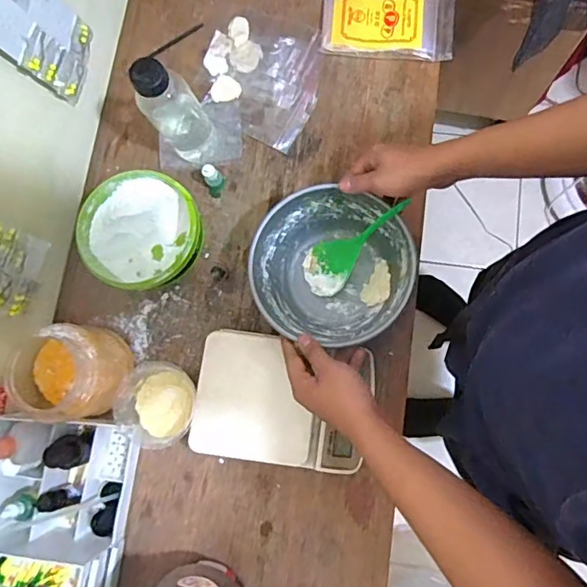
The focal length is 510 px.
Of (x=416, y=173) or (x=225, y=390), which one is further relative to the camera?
(x=225, y=390)

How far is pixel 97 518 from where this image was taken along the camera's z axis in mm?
685

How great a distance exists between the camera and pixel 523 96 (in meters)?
1.16

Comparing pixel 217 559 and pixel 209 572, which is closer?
pixel 209 572

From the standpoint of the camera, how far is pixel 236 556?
26.21 inches

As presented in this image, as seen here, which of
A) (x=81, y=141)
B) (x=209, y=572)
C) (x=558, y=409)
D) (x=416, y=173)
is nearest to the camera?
(x=558, y=409)

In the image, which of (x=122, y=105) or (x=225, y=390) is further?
(x=122, y=105)

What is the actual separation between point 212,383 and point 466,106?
96.4 cm

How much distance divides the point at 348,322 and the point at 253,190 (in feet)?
0.76

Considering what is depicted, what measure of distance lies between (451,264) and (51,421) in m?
1.08

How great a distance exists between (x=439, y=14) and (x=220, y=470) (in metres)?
0.72

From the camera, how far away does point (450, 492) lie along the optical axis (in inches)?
17.19

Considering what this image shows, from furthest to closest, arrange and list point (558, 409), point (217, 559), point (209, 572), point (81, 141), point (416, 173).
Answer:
point (81, 141), point (217, 559), point (209, 572), point (416, 173), point (558, 409)

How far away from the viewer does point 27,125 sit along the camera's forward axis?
0.64m

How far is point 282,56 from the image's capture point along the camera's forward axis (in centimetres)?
73.6

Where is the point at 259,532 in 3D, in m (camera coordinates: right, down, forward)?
(-0.040, 0.296, 0.661)

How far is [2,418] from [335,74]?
0.62m

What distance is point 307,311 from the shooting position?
2.286 feet

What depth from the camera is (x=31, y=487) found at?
674 millimetres

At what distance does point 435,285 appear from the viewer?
1.39 m

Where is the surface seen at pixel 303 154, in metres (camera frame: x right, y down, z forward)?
(0.015, -0.201, 0.721)

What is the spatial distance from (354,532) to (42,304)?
47.8 cm

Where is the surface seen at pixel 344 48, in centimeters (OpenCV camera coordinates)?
(7.7, -36.4, 72.7)
